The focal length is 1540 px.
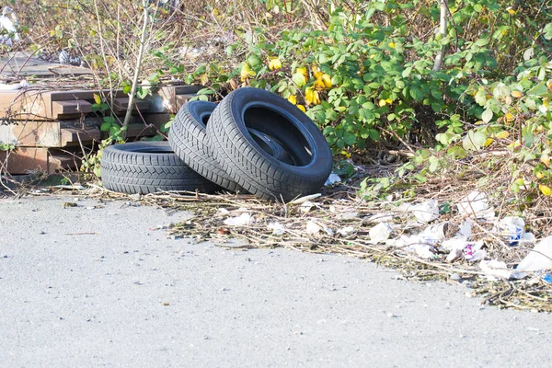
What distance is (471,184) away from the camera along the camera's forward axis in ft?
36.8

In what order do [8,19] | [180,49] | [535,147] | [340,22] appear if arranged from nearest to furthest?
[535,147] < [340,22] < [180,49] < [8,19]

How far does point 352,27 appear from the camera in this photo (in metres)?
15.1

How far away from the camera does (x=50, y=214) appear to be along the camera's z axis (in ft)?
38.7

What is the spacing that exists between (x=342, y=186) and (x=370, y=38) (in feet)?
6.75

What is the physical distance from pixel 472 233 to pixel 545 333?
286cm

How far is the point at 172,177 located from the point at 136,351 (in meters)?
6.21

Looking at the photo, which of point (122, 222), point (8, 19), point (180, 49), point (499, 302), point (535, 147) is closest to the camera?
point (499, 302)

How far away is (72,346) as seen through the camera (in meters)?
6.55

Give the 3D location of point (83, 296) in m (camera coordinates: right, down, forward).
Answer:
(-1.00, 0.58, 7.94)

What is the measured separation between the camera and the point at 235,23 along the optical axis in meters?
17.5

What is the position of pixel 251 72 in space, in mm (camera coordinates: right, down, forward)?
(-231, -1060, 14578)

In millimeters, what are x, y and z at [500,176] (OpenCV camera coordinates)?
(1524, -53, 10461)

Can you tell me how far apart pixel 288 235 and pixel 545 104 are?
1.94 metres

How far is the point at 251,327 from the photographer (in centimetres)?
706

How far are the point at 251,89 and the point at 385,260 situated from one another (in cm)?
433

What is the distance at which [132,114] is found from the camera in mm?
15367

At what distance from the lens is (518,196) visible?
9969 millimetres

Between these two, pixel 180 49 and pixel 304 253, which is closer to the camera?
pixel 304 253

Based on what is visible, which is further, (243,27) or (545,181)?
(243,27)

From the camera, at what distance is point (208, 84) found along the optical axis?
15602 mm

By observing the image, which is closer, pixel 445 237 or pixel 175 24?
pixel 445 237

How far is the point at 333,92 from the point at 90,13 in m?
3.46
